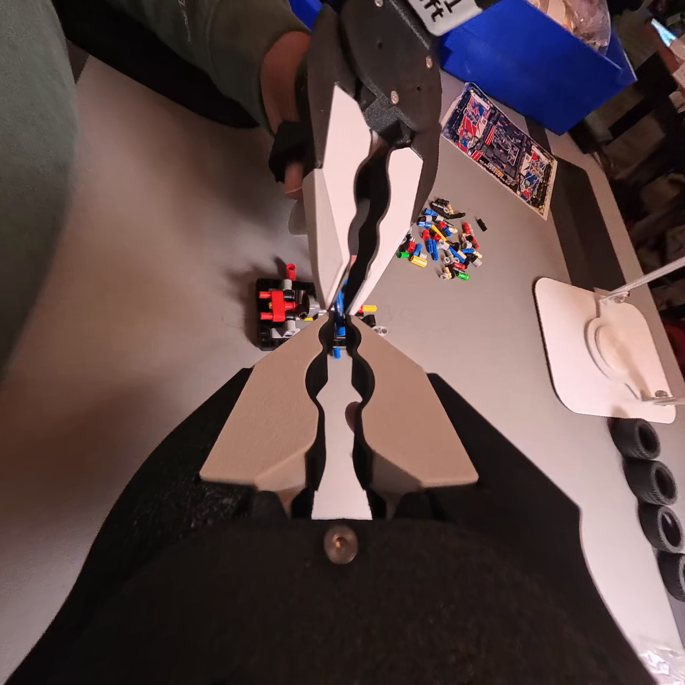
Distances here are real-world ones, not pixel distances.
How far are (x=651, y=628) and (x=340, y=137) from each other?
476 mm

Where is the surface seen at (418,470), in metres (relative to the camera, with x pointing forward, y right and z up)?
(0.065, 0.017, -0.029)

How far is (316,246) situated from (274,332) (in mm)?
89

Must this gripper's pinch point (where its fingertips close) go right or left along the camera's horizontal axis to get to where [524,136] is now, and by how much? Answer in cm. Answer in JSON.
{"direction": "right", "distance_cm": 30.0}

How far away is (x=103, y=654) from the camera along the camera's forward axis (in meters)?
0.038

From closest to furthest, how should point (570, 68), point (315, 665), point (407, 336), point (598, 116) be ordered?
1. point (315, 665)
2. point (407, 336)
3. point (570, 68)
4. point (598, 116)

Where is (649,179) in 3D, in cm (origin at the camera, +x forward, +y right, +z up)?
(150.0, 160.4, 85.2)

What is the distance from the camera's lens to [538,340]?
33.1cm

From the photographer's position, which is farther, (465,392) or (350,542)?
(465,392)

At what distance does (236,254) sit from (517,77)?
533 mm

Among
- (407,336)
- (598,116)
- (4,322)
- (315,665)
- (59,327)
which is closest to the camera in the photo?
(315,665)

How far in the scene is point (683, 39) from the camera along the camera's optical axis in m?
1.859

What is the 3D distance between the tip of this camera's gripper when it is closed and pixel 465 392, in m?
0.177

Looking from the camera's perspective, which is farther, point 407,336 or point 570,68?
point 570,68

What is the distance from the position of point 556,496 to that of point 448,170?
0.411m

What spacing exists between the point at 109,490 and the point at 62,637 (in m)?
0.153

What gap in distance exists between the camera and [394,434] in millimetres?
74

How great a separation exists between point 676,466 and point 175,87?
2.210 feet

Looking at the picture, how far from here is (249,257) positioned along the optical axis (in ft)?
0.771

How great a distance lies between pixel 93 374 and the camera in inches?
6.86

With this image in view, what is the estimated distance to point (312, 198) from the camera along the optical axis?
0.137 metres

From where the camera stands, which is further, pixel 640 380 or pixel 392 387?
pixel 640 380

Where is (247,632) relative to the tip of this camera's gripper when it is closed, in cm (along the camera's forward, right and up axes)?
(-11.2, -1.3, -5.5)

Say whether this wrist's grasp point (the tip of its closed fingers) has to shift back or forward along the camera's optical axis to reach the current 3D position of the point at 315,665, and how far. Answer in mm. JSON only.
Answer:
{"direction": "back", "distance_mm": 115}

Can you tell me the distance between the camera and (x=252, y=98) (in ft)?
0.675

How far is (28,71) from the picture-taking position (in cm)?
15.4

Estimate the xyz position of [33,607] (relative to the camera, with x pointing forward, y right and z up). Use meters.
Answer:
(0.138, -0.148, -0.127)
